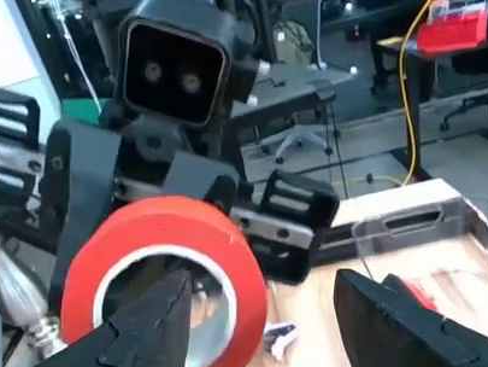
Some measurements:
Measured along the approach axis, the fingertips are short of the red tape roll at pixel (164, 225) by 0.6 cm.
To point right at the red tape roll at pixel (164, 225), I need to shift 2.9 cm to the left and 1.5 cm up.
